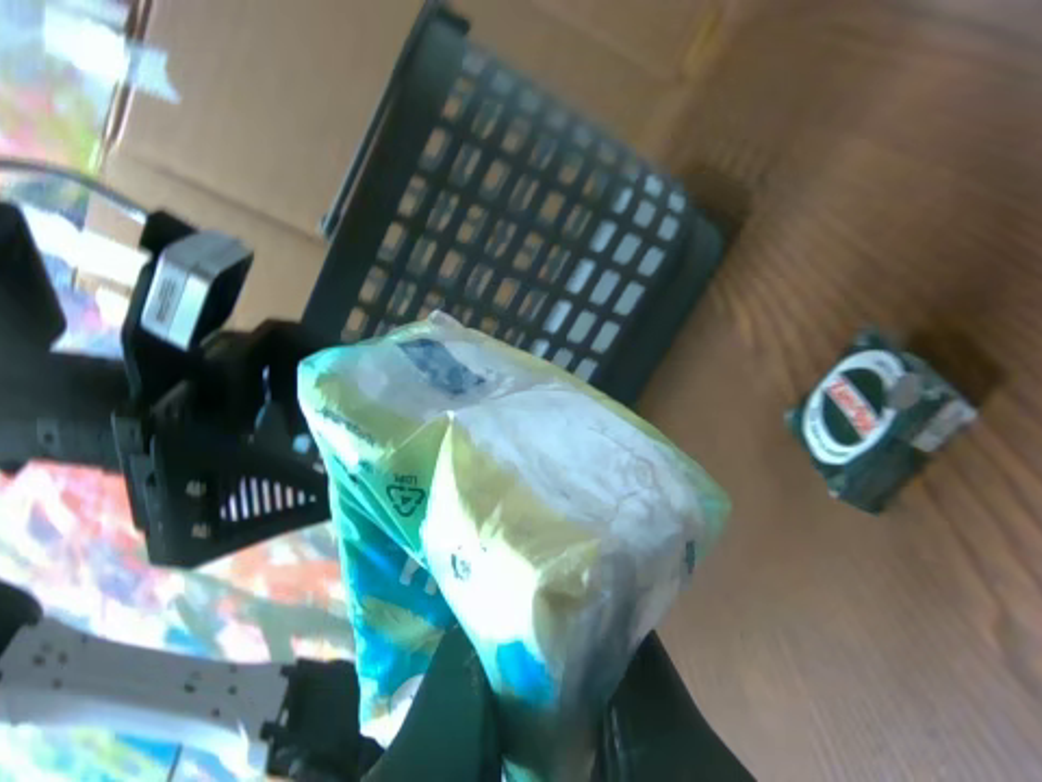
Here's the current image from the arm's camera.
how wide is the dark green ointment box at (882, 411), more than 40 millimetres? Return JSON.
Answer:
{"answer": true}
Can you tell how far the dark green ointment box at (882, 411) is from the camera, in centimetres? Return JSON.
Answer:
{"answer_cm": 29.5}
